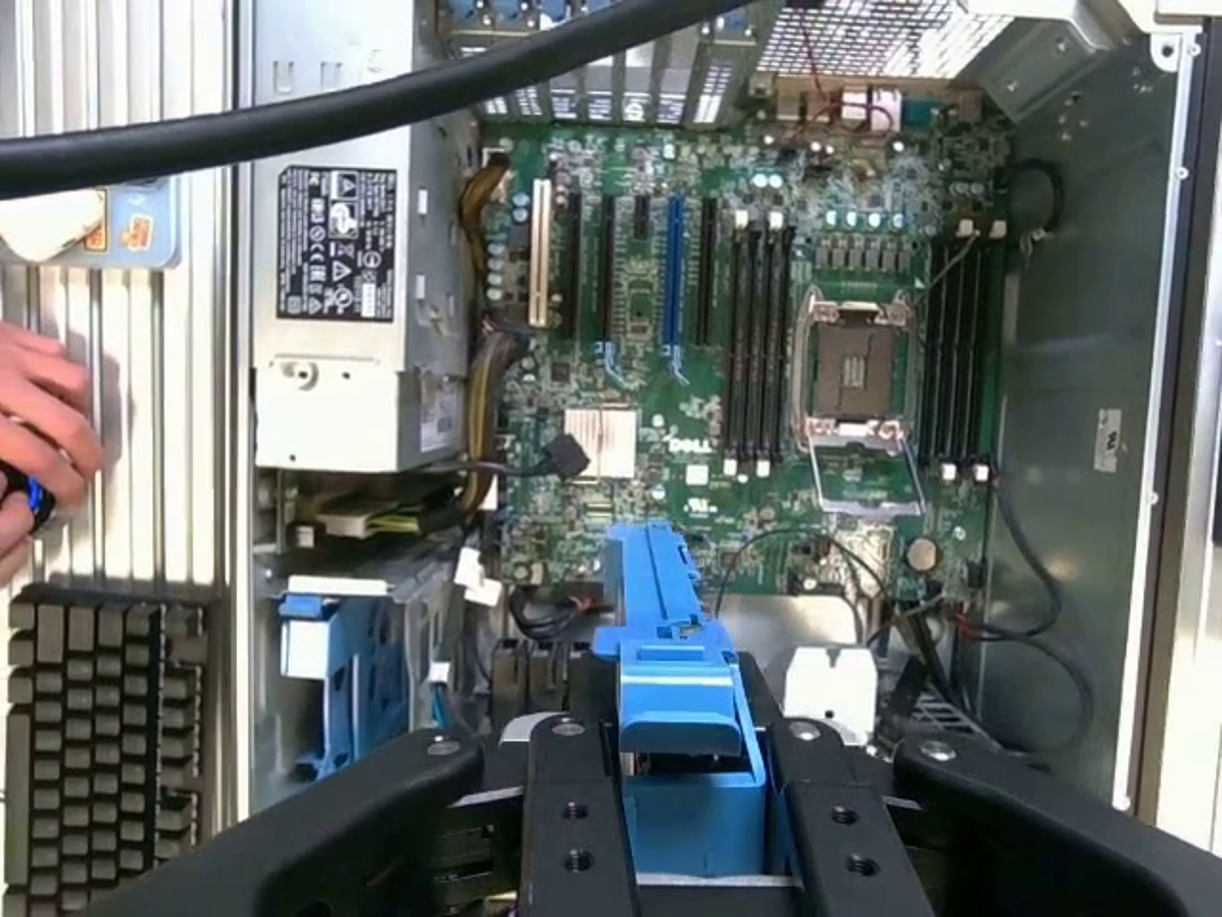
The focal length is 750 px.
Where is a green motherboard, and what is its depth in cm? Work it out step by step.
Pixel: (690, 243)
Opposite edges: (747, 129), (753, 591)
Size in the image = sqrt((753 - 747)**2 + (591 - 129)**2) = 462 px
True size ~ 28.9 cm
Distance from the camera = focal length * true size / size in the image = 750 * 28.9 / 462 = 46.9 cm
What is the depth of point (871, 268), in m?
0.46
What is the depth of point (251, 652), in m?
0.34
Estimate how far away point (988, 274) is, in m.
0.47
